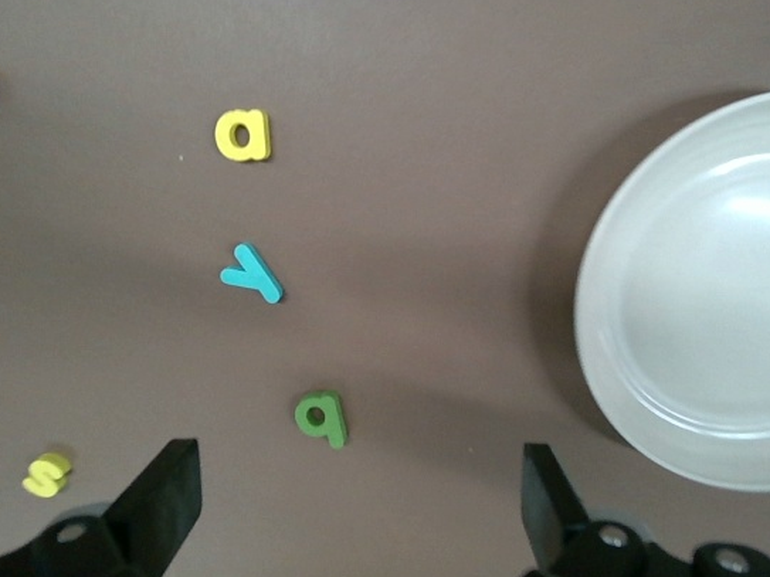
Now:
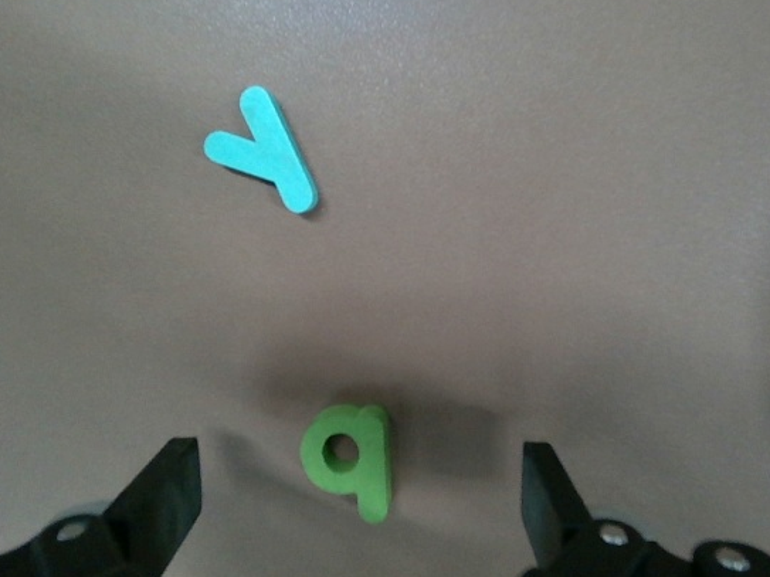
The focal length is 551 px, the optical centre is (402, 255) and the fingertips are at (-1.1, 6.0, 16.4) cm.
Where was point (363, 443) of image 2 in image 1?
[326, 410]
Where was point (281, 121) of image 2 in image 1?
[258, 260]
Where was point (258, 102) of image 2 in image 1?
[245, 251]
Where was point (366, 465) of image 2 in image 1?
[329, 421]
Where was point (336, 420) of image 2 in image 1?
[311, 400]
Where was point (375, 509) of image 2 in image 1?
[338, 442]
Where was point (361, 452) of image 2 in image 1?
[326, 415]
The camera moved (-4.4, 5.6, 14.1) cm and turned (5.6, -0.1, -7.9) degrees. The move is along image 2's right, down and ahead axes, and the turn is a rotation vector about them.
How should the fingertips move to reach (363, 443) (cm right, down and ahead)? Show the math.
In image 1: (326, 410)
Lens distortion: small
Without the rotation = (326, 410) rotated by (-5.6, 0.1, 7.9) degrees = (300, 457)
Disparity in x = 300 − 363 = -63 px
Pixels from centre = 300 − 402 = -102 px
Depth = (focal length × move right − pixels from centre × move ahead) ÷ disparity = (551 × (-4.4) − (-102) × 14.1) ÷ (-63) = (-2424.4 − (-1438.2)) ÷ (-63) = -986.2 ÷ (-63) = 15.7 cm
Right of the camera = (x − centre x) × depth ÷ focal length = (363 − 402) × 15.7 ÷ 551 = -1.1 cm
Down from the camera = (y − centre y) × depth ÷ focal length = (443 − 255) × 15.7 ÷ 551 = 5.4 cm
From the fingertips = (right, down, depth) − fingertips = (-1.1, 5.4, 15.7) − (-1.1, 6.0, 16.4) = (0.0, -0.6, -0.7) cm
Between the fingers? yes
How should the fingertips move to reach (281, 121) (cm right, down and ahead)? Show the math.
In image 1: (258, 260)
Lens distortion: small
Without the rotation = (258, 260) rotated by (-5.6, 0.1, 7.9) degrees = (255, 294)
Disparity in y = 294 − 121 = 173 px
Pixels from centre = 294 − 255 = 39 px
Depth = (focal length × move down − pixels from centre × move ahead) ÷ disparity = (551 × 5.6 − 39 × 14.1) ÷ 173 = (3085.6 − 549.9) ÷ 173 = 2535.7 ÷ 173 = 14.7 cm
Right of the camera = (x − centre x) × depth ÷ focal length = (281 − 402) × 14.7 ÷ 551 = -3.2 cm
Down from the camera = (y − centre y) × depth ÷ focal length = (121 − 255) × 14.7 ÷ 551 = -3.6 cm
From the fingertips = (right, down, depth) − fingertips = (-3.2, -3.6, 14.7) − (-1.1, 6.0, 16.4) = (-2.1, -9.6, -1.7) cm
Between the fingers? no
